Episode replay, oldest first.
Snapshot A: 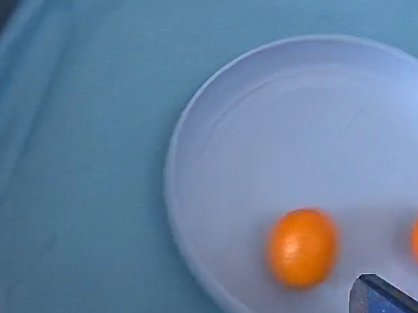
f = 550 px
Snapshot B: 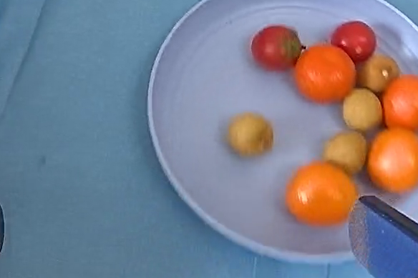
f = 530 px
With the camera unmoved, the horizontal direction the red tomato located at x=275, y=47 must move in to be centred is left.
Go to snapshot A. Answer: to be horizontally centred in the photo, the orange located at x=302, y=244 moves left.
